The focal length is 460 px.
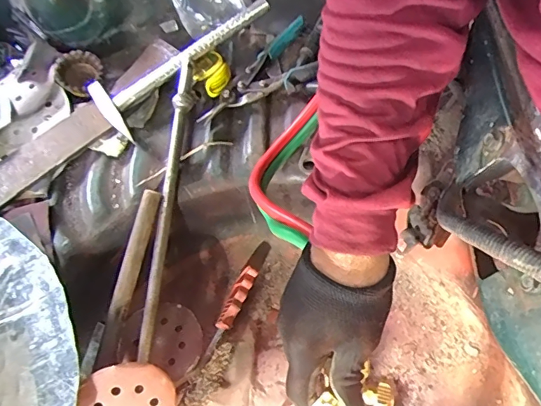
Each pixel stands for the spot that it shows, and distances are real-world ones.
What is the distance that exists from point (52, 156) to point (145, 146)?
0.13 metres

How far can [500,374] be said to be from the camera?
553mm

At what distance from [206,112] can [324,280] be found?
0.39 metres

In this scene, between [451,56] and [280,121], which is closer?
[451,56]

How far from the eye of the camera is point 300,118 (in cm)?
60.6

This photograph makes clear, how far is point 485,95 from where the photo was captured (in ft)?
1.11

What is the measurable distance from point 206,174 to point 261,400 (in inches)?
11.83

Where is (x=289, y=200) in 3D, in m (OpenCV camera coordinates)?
(0.028, -0.003, 0.656)

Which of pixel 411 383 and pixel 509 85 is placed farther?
pixel 411 383

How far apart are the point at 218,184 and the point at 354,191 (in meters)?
0.32

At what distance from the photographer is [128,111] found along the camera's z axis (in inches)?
26.79

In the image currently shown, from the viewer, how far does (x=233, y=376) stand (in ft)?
1.96

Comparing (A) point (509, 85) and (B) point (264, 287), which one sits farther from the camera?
(B) point (264, 287)

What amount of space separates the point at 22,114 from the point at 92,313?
0.32m

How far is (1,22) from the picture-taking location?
2.555ft

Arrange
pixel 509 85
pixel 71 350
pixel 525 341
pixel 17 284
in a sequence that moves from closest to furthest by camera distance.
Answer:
1. pixel 525 341
2. pixel 509 85
3. pixel 71 350
4. pixel 17 284

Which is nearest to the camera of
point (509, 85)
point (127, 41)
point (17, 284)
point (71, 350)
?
point (509, 85)

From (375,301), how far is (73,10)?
629 millimetres

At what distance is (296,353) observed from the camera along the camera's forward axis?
349 millimetres

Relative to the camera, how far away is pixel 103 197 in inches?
24.90

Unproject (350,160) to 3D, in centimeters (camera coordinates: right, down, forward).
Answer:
(5.9, -3.1, 34.1)

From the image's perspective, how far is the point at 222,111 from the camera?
662 mm

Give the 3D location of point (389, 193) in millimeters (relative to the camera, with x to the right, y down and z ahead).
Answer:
(87, -7, 334)
